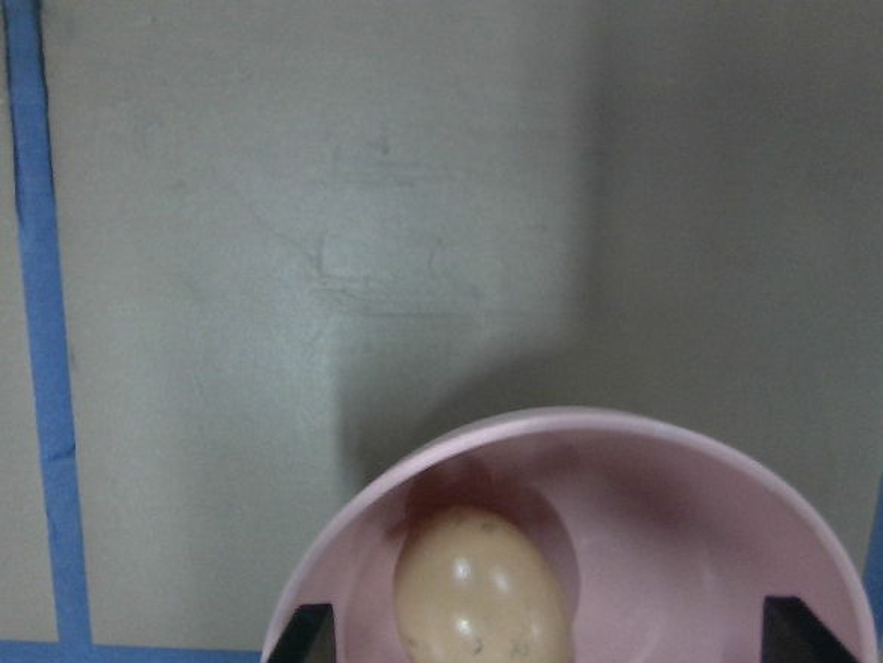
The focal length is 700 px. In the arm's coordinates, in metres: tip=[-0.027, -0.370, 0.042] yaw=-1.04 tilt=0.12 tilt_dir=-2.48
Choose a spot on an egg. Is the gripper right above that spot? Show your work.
Egg: at (478, 598)
Spot straight below the gripper: (538, 592)
Error right in the image ≈ -0.015 m
Error up in the image ≈ 0.001 m
Image right, in the arm's axes = (cos(yaw), sin(yaw)) = (cos(-1.04), sin(-1.04)) = (0.506, -0.862)
Image up, in the arm's axes = (-sin(yaw), cos(yaw)) = (0.862, 0.506)
Move = error right × image right + error up × image up = -0.015 × (0.506, -0.862) + 0.001 × (0.862, 0.506) = (-0.007, 0.013) m
Target = tip + move = (-0.027, -0.370) + (-0.007, 0.013) = (-0.034, -0.357) m
Distance to move = √((-0.007)² + 0.013²) = 0.015 m
Lined up (within 0.02 m)? 0.015 < 0.02, so yes
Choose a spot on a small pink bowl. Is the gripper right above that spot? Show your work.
Small pink bowl: at (667, 533)
Spot straight below the gripper: (538, 592)
Error right in the image ≈ 0.038 m
Error up in the image ≈ 0.005 m
Image right, in the arm's axes = (cos(yaw), sin(yaw)) = (cos(-1.04), sin(-1.04)) = (0.506, -0.862)
Image up, in the arm's axes = (-sin(yaw), cos(yaw)) = (0.862, 0.506)
Move = error right × image right + error up × image up = 0.038 × (0.506, -0.862) + 0.005 × (0.862, 0.506) = (0.024, -0.030) m
Target = tip + move = (-0.027, -0.370) + (0.024, -0.030) = (-0.003, -0.400) m
Distance to move = √(0.024² + (-0.030)²) = 0.038 m
Lined up (within 0.02 m)? 0.038 ≥ 0.02, so no
